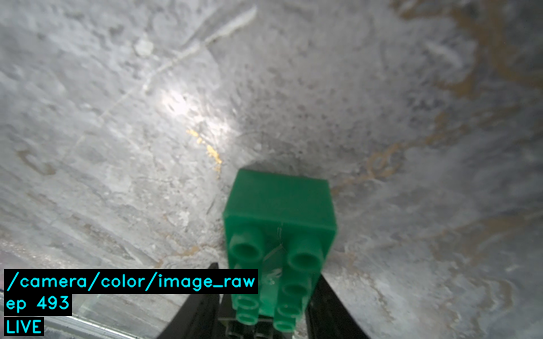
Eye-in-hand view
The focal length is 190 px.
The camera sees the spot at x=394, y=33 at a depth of 1.6 in.
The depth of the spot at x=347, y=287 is 3.9 in.
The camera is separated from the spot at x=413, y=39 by 1.6 in.
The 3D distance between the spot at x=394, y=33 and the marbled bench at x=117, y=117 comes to 3.0 in.
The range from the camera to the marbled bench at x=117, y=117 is 2.4 in.
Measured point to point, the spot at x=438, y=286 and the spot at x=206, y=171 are 4.5 in apart.
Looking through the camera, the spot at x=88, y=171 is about 2.9 in away.
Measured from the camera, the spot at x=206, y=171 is 2.6 in away.
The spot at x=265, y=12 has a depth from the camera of 1.6 in.
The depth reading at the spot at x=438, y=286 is 3.4 in.
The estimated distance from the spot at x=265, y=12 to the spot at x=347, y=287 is 4.5 in.
